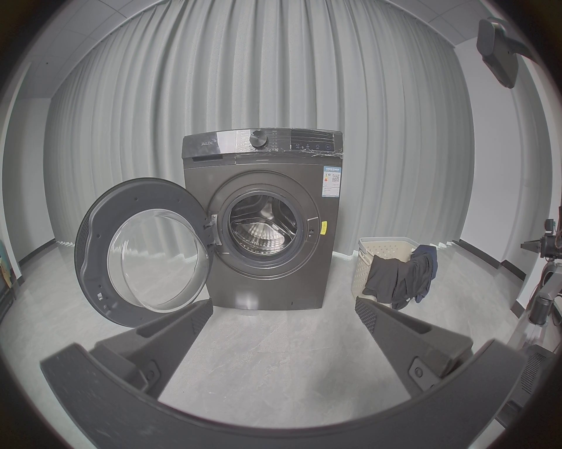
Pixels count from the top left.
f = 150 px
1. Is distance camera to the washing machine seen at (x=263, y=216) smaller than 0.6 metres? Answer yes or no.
No
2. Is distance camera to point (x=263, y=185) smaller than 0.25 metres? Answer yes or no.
No
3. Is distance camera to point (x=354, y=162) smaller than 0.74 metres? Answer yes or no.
No
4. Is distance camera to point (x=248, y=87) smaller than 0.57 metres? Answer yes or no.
No
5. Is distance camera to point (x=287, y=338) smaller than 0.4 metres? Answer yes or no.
No
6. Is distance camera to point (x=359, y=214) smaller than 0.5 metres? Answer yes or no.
No
